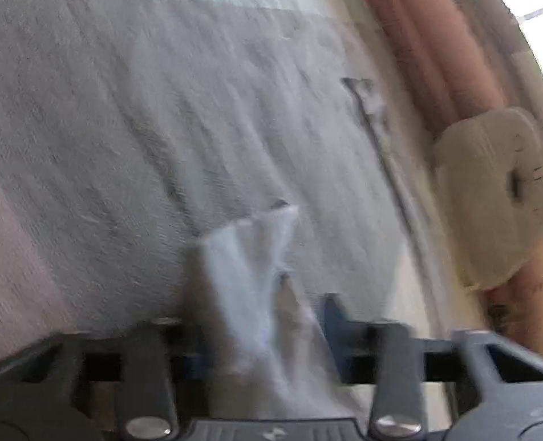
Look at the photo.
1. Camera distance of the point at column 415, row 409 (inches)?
Approx. 2.6 in
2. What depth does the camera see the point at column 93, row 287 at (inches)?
Approx. 4.3 in
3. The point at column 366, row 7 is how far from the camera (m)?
Approx. 0.740 m
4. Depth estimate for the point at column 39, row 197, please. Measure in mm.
Approx. 102 mm
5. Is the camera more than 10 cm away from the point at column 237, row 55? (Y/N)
Y
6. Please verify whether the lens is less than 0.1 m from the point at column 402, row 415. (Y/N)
Y
